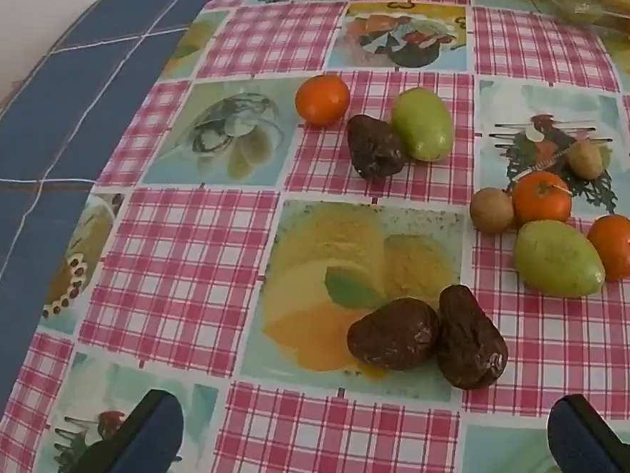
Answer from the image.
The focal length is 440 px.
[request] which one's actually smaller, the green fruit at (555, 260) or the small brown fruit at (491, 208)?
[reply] the small brown fruit
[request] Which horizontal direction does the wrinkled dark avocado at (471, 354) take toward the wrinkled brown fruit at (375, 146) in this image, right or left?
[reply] left
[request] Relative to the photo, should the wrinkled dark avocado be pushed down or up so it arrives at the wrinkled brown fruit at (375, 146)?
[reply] up
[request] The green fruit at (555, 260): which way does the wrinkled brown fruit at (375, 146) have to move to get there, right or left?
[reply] right
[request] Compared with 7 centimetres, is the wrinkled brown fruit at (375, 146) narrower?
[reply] yep
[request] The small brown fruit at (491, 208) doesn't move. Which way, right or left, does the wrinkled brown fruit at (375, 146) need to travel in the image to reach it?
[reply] right
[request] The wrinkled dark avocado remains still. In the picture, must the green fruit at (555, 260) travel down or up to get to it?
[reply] down
